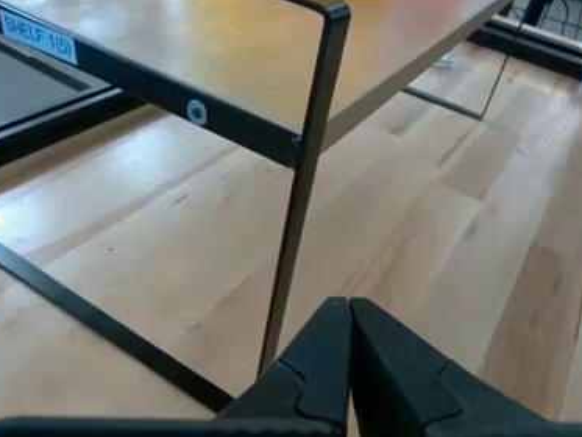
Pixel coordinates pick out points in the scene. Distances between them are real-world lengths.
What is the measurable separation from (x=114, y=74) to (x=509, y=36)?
66.2cm

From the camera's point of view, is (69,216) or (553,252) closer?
(69,216)

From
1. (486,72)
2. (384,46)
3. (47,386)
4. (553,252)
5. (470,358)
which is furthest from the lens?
(486,72)

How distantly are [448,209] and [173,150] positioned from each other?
8.26 inches

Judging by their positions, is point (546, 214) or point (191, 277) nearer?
point (191, 277)

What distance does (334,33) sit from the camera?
4.59 inches

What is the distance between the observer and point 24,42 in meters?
0.17

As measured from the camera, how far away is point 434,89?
54.6cm

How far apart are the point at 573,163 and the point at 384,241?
245 millimetres

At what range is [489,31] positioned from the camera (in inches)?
27.08

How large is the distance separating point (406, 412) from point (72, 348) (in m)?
0.22

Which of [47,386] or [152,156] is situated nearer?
[47,386]

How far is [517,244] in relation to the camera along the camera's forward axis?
13.86 inches

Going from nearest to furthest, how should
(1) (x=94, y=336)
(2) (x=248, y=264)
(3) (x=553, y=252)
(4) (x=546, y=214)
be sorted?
(1) (x=94, y=336) < (2) (x=248, y=264) < (3) (x=553, y=252) < (4) (x=546, y=214)

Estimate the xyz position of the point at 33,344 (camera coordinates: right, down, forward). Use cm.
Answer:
(-12.2, 6.0, 24.0)

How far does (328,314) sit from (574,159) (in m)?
0.46

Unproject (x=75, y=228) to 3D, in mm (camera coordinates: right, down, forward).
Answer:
(-128, 6, 304)

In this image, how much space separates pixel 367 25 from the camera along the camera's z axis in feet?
0.70

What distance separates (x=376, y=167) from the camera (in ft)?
1.33

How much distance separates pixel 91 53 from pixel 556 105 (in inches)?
21.52

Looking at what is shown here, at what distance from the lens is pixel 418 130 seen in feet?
1.53

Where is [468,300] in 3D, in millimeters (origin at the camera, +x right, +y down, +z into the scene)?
(108, 50, 302)

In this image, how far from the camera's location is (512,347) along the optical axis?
0.911 feet
